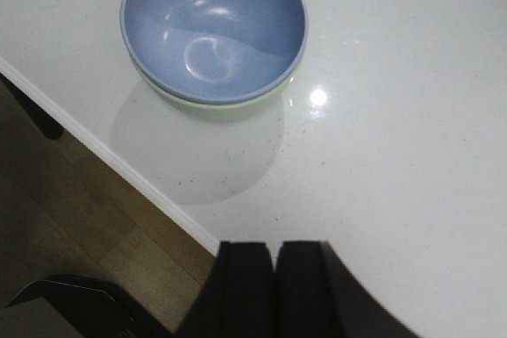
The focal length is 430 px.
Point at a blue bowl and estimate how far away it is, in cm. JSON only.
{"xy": [213, 26], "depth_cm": 37.2}
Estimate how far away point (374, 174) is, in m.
0.352
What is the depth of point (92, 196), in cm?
108.8
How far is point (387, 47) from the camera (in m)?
0.406
